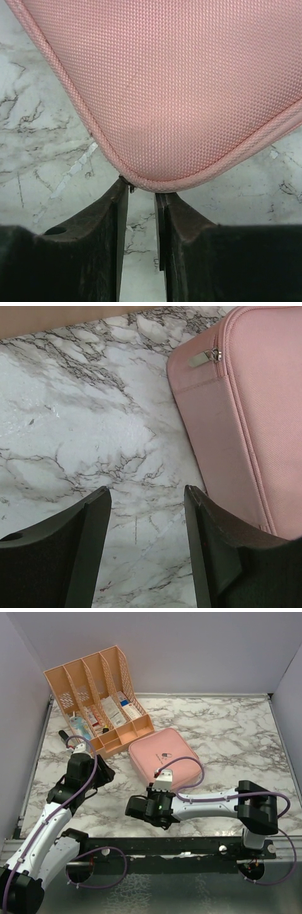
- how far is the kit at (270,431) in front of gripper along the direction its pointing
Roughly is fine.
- approx. 3 in
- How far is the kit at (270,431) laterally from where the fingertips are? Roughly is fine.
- right by 4 in
